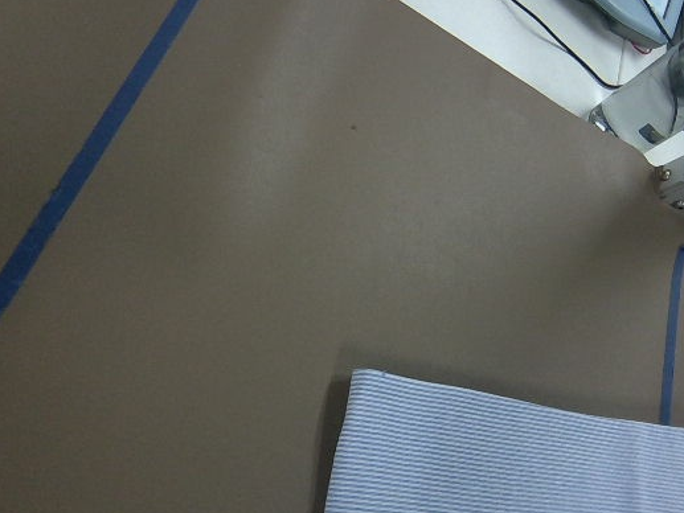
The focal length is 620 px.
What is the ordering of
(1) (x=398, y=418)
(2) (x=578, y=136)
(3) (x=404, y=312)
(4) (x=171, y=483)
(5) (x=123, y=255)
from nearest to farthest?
1. (4) (x=171, y=483)
2. (5) (x=123, y=255)
3. (1) (x=398, y=418)
4. (3) (x=404, y=312)
5. (2) (x=578, y=136)

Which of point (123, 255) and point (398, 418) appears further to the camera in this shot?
point (398, 418)

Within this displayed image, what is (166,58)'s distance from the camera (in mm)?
342

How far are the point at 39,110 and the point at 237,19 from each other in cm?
12.8

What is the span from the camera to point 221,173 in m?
0.335

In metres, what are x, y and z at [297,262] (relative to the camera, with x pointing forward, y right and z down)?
(0.338, -0.025, 0.003)

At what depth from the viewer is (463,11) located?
24.03 inches

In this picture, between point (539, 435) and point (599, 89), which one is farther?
point (599, 89)

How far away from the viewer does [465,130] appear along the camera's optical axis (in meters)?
0.419

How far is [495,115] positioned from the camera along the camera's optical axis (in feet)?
1.428

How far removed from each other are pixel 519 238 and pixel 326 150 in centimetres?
14.5

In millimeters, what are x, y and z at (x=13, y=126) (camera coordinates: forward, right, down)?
(298, -157, -63)

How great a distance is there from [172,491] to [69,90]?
0.202 m

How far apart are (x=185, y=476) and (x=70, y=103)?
0.191 meters

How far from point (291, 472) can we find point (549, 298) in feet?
0.678

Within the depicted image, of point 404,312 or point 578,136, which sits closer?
point 404,312

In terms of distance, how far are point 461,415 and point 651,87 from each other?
0.399 metres

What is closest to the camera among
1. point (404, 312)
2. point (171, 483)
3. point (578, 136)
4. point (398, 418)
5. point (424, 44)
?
point (171, 483)

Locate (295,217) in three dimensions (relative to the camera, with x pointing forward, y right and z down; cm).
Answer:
(34.6, -2.6, -2.2)

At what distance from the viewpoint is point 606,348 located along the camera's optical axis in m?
0.412

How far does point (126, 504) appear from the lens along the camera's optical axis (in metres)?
0.270

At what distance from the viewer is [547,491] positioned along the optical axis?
35.9 centimetres

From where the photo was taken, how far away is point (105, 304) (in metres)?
0.291
